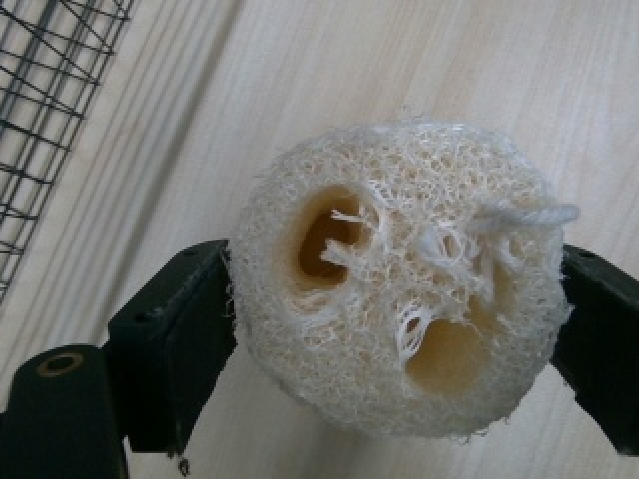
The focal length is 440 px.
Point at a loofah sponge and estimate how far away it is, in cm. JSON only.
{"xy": [404, 310], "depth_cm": 7.9}
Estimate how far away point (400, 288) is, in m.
0.078
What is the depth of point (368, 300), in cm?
8.0
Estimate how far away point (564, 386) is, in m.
0.153
